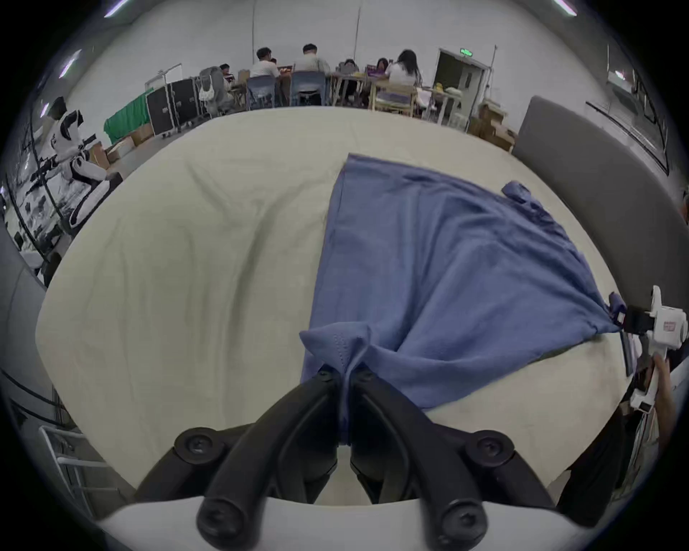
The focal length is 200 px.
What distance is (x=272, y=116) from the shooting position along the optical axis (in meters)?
0.724

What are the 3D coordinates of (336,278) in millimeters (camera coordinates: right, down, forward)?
(-9, 2, 215)

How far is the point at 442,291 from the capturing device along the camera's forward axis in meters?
0.206

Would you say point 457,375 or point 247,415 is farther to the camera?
point 457,375

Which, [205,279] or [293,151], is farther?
[293,151]

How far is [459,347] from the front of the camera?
0.171m

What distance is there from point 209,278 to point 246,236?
0.240 ft

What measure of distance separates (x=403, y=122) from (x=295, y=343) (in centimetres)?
101.6

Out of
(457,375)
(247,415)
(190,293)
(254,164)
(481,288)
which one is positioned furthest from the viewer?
(254,164)

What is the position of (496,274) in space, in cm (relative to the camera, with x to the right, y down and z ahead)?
(20.7, -0.2, 23.1)

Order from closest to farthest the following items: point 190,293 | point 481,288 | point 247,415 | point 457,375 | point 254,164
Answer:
point 247,415
point 457,375
point 190,293
point 481,288
point 254,164

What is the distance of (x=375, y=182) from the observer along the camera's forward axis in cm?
34.0

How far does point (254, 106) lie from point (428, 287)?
393.4 centimetres

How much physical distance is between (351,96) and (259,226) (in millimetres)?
4483

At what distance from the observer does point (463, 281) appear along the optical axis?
0.216 m

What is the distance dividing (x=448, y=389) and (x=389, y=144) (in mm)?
592

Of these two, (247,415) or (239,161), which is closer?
(247,415)

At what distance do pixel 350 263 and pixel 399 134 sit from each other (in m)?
0.629

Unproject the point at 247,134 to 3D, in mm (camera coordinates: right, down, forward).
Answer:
(-326, -474, 523)

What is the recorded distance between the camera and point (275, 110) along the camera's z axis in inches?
33.38

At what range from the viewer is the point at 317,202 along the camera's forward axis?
11.49 inches

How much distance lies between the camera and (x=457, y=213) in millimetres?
298

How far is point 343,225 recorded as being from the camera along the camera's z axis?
26.4 centimetres
